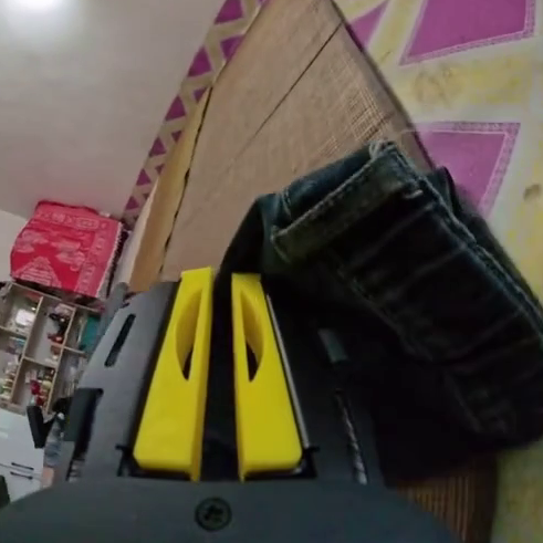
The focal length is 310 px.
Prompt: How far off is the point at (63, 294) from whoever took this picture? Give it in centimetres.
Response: It's 263.6 centimetres away.

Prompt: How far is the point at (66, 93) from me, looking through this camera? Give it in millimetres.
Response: Close to 1757 millimetres.

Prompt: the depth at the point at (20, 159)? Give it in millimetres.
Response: Its depth is about 2220 millimetres.

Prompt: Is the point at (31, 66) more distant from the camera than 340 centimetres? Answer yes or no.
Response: No

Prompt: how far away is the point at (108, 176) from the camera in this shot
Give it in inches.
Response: Roughly 99.1 inches.

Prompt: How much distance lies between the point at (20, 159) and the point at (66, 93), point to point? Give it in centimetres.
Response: Estimated: 102.3 centimetres.

